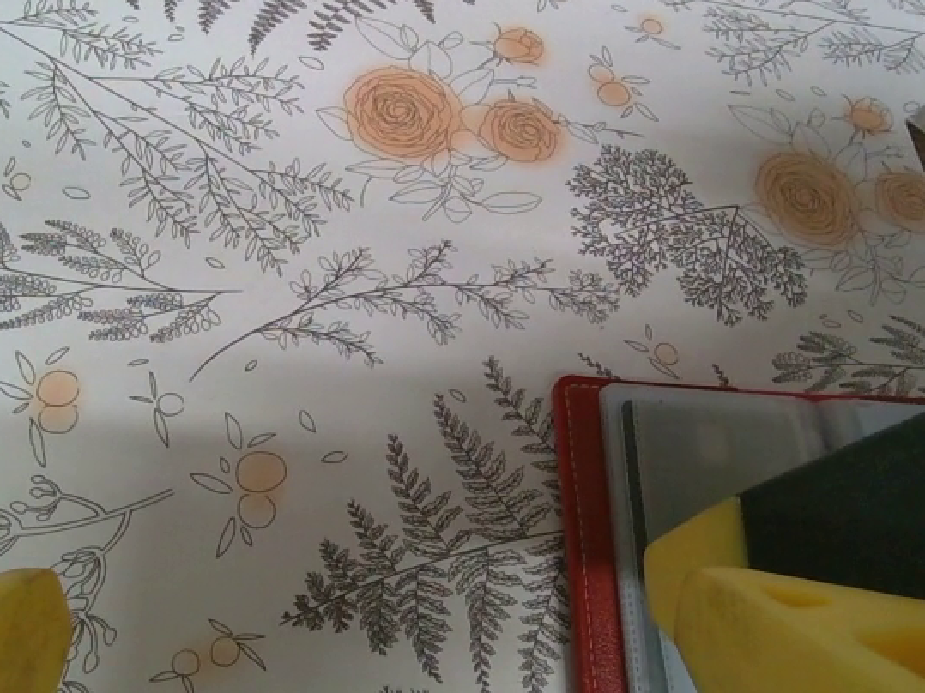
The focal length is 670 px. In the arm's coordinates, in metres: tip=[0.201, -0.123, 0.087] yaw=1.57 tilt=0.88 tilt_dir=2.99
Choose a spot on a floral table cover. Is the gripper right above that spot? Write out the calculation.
Floral table cover: pixel (232, 239)
Where the gripper would land: (344, 616)
Error right in the picture ≈ -0.035 m
Error up in the picture ≈ 0.105 m
Picture right, in the arm's axes = (cos(yaw), sin(yaw)) = (cos(1.57), sin(1.57)) = (0.001, 1.000)
Picture up, in the arm's axes = (-sin(yaw), cos(yaw)) = (-1.000, 0.001)
Move = error right · picture right + error up · picture up = -0.035 · (0.001, 1.000) + 0.105 · (-1.000, 0.001) = (-0.105, -0.035) m
Target = tip + move = (0.201, -0.123) + (-0.105, -0.035) = (0.096, -0.158) m
Distance to move = √((-0.105)² + (-0.035)²) = 0.111 m
Lined up (within 0.02 m)? 0.111 ≥ 0.02, so no
